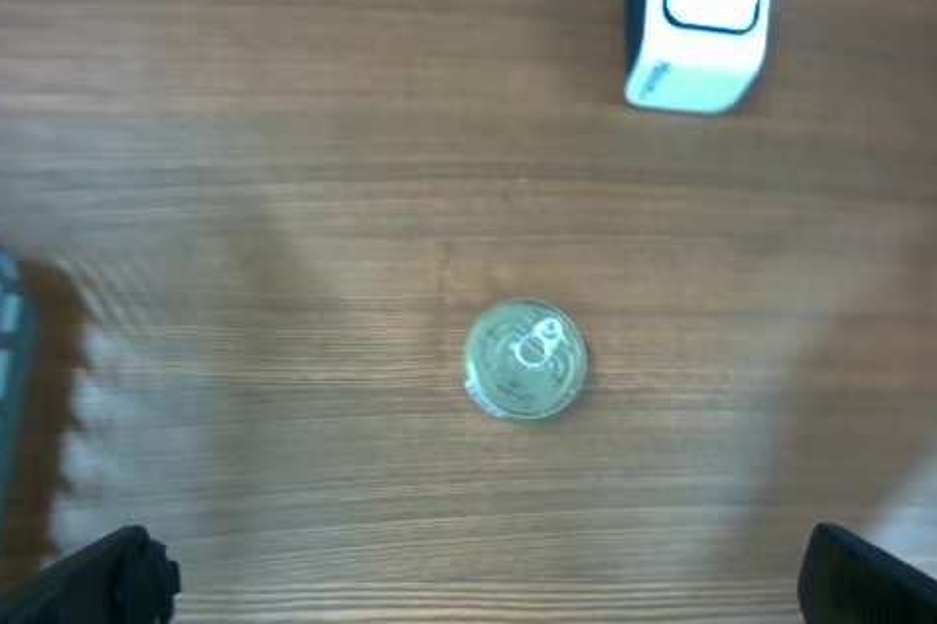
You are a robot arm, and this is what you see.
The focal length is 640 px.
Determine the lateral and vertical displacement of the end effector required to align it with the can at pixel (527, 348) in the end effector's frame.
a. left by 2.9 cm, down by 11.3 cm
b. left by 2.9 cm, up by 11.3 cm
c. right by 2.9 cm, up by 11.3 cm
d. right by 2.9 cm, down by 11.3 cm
d
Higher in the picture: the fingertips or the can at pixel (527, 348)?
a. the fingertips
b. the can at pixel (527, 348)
b
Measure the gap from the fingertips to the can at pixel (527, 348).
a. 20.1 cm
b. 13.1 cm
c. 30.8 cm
c
